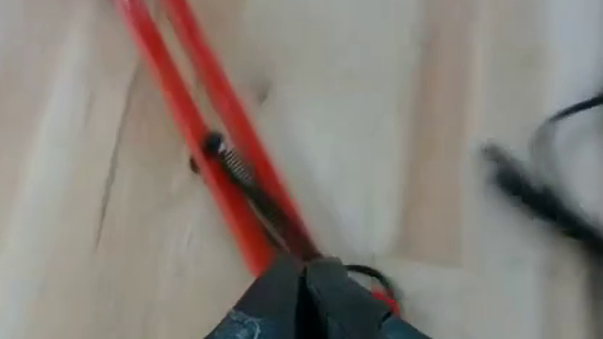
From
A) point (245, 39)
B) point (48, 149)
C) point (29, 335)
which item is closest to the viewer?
point (29, 335)

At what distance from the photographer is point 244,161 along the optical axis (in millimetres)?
208

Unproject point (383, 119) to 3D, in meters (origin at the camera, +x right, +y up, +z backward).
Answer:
(0.041, 0.025, -0.243)

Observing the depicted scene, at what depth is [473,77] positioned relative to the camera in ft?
0.84

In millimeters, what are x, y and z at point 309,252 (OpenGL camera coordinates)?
(3, -35, -197)

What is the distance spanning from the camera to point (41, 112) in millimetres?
219

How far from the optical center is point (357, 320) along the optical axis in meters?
0.07

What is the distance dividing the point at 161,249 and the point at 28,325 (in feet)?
0.22

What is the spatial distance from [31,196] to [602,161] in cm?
28.3

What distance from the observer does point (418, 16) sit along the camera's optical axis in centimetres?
26.3

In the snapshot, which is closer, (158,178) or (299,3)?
(158,178)

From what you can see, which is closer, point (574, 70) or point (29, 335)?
point (29, 335)

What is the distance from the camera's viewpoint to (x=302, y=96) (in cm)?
24.1

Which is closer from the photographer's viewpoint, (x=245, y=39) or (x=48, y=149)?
(x=48, y=149)

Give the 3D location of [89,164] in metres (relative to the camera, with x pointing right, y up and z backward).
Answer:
(-0.101, 0.003, -0.215)

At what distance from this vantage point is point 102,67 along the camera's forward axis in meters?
0.23

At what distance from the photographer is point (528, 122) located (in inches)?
10.00

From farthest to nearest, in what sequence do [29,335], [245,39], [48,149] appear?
[245,39] > [48,149] > [29,335]

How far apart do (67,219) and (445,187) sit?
18.1 cm

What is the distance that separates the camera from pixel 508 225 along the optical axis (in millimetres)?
236

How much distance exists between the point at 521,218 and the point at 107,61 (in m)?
0.22

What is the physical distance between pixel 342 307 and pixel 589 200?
0.22m

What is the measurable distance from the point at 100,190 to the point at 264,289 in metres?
0.16
